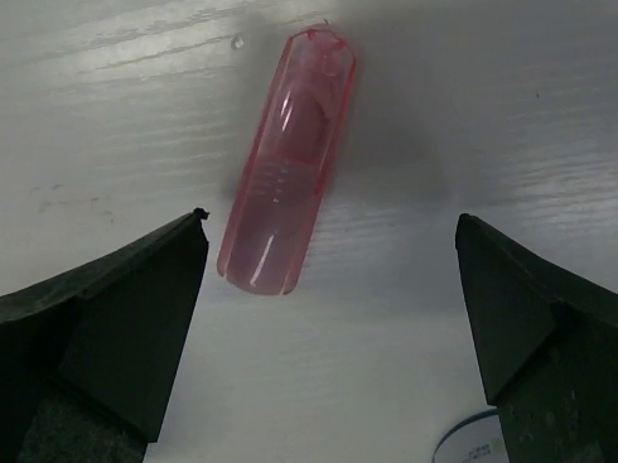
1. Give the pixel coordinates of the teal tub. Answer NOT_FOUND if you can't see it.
NOT_FOUND
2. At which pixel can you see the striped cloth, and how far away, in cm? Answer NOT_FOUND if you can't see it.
NOT_FOUND
3. Find a pink bar. Give the pixel, then the depth in cm. Answer NOT_FOUND if you can't see it.
column 288, row 167, 15 centimeters
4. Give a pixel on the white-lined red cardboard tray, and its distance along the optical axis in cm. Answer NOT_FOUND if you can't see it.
NOT_FOUND
